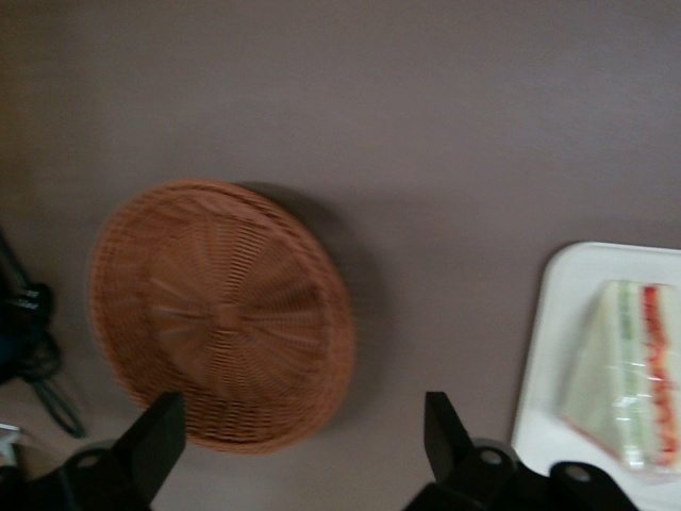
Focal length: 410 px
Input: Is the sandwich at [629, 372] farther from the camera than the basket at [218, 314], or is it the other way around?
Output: The basket, by depth.
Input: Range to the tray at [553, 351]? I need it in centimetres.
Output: 38.1 centimetres.
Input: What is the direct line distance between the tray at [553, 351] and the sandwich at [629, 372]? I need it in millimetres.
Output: Roughly 63 millimetres.
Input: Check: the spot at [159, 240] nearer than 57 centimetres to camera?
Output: Yes.
